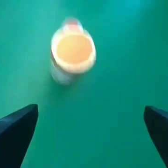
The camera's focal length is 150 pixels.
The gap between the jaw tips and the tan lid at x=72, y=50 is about 120 millimeters.
